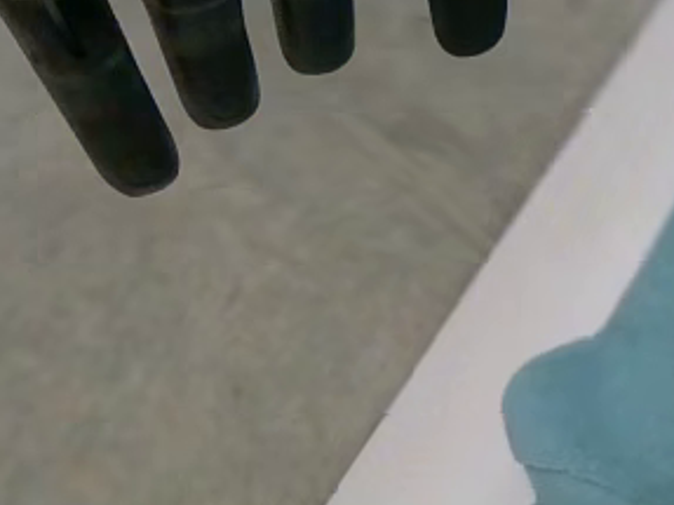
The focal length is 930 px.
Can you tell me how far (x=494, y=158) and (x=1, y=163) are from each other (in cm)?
35.0

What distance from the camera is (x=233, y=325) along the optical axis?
0.676 meters

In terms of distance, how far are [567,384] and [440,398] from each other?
15.7cm

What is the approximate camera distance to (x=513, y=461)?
48.4cm

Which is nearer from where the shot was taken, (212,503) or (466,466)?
(466,466)

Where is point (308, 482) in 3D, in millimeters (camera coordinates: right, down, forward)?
(-21, 171, 682)

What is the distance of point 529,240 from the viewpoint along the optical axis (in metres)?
0.677

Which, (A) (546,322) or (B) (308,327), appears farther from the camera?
(B) (308,327)

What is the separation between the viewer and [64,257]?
25.56 inches

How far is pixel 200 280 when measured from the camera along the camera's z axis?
0.671m

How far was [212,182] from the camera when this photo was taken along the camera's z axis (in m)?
0.678

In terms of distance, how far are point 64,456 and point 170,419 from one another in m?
0.072

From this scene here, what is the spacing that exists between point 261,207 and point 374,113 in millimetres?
112

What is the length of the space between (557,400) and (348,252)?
25.7 cm

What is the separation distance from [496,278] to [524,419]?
197 millimetres

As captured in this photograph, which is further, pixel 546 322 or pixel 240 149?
pixel 240 149

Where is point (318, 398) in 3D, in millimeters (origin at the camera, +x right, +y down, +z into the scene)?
(-13, 109, 688)

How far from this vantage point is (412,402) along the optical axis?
664mm

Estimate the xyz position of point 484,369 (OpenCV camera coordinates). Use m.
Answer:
(0.097, 0.077, 0.597)

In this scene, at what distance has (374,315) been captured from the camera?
2.310 feet

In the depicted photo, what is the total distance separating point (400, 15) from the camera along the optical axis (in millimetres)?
723
